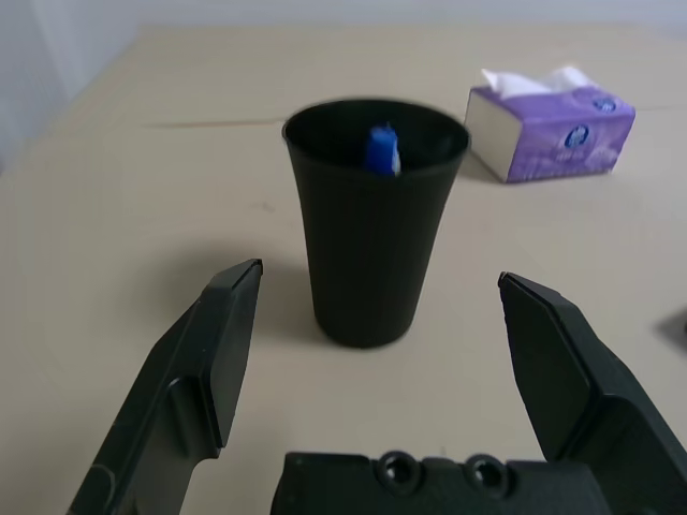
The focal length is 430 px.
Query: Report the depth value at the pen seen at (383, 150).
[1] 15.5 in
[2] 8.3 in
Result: 2
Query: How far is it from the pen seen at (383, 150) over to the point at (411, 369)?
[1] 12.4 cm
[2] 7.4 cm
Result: 1
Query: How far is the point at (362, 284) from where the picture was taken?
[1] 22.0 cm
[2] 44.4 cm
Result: 1
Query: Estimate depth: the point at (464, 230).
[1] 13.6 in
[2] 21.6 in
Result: 1
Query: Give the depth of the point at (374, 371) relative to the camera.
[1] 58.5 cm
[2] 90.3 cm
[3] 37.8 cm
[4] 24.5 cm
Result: 4
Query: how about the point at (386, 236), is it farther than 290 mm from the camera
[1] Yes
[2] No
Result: 2
